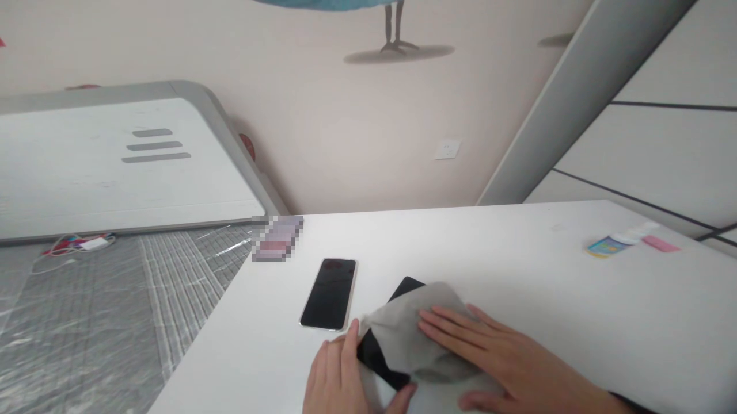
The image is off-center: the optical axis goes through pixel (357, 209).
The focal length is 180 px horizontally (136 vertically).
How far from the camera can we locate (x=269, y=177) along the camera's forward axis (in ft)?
2.533

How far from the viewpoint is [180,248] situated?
71.2 centimetres

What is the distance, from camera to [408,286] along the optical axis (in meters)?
0.311

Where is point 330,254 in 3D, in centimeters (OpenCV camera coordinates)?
(-5.9, 13.0, 40.0)

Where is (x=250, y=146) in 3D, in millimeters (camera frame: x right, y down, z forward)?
(-392, -310, 671)

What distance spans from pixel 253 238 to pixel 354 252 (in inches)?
9.46

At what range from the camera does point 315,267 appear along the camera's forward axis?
368 mm

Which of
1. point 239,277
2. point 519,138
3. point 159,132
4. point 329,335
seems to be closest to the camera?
point 329,335

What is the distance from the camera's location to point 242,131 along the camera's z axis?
25.50 inches

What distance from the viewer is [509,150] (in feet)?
2.400

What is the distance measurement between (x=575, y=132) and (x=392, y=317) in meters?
0.850

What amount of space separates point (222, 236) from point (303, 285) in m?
0.610

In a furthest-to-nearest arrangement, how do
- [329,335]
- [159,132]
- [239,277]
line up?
[159,132] → [239,277] → [329,335]

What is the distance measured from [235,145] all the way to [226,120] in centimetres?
8.4

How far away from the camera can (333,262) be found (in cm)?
36.8

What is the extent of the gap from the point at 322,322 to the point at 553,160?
0.924 meters

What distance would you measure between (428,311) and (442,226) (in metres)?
0.250

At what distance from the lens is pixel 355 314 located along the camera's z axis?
0.287 m

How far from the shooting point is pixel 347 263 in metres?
0.363

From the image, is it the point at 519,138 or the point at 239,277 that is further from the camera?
the point at 519,138

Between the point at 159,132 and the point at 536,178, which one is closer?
the point at 159,132

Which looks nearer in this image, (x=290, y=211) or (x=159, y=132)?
(x=159, y=132)

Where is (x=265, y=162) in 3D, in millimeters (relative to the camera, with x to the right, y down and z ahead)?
(-375, -257, 751)
